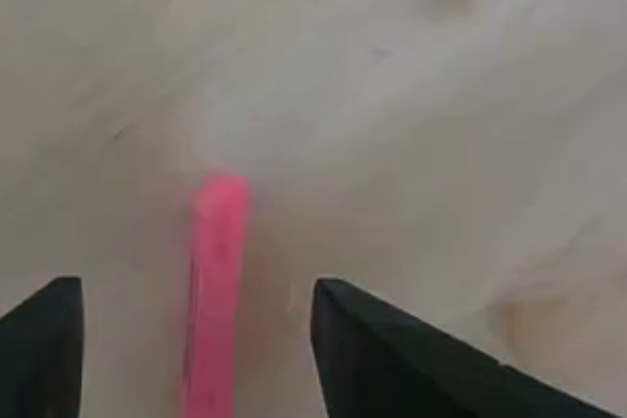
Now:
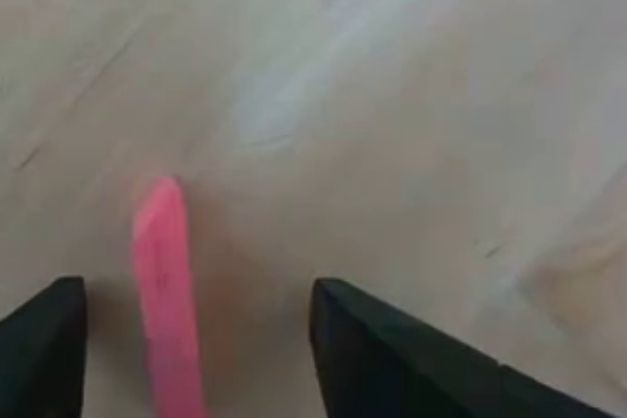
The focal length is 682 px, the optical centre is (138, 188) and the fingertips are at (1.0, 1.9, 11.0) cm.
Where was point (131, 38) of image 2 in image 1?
[214, 59]
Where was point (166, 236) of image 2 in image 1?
[230, 214]
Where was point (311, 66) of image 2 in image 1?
[355, 106]
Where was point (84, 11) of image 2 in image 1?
[184, 30]
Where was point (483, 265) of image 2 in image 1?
[457, 289]
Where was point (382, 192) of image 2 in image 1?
[390, 215]
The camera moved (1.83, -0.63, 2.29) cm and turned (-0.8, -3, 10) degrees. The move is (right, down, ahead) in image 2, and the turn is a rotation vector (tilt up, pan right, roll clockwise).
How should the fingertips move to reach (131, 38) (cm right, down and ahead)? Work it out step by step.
In image 1: (214, 59)
Lens distortion: small
Without the rotation = (214, 59) rotated by (0.8, 3, -10) degrees = (226, 34)
Disparity in x = 226 - 131 = 95 px
Pixels from centre = 226 - 138 = 88 px
Depth = (focal length × move right - pixels from centre × move ahead) / disparity = (682 × 1.83 - 88 × 2.29) / 95 = (1248.06 - 201.52) / 95 = 1046.54 / 95 = 11.0 cm
Right of the camera = (x - centre x) × depth / focal length = (131 - 138) × 11.0 / 682 = -0.1 cm
Down from the camera = (y - centre y) × depth / focal length = (38 - 188) × 11.0 / 682 = -2.4 cm
From the fingertips = (right, down, depth) - fingertips = (-0.1, -2.4, 11.0) - (1.0, 1.9, 11.0) = (-1.1, -4.3, 0.0) cm
Between the fingers? no
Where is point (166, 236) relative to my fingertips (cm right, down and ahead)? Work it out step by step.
In image 1: (230, 214)
Lens distortion: small
Without the rotation = (230, 214) rotated by (0.8, 3, -10) degrees = (269, 185)
Disparity in x = 269 - 166 = 103 px
Pixels from centre = 269 - 138 = 131 px
Depth = (focal length × move right - pixels from centre × move ahead) / disparity = (682 × 1.83 - 131 × 2.29) / 103 = (1248.06 - 299.99) / 103 = 948.07 / 103 = 9.2 cm
Right of the camera = (x - centre x) × depth / focal length = (166 - 138) × 9.2 / 682 = 0.4 cm
Down from the camera = (y - centre y) × depth / focal length = (236 - 188) × 9.2 / 682 = 0.6 cm
From the fingertips = (right, down, depth) - fingertips = (0.4, 0.6, 9.2) - (1.0, 1.9, 11.0) = (-0.6, -1.3, -1.8) cm
Between the fingers? maybe
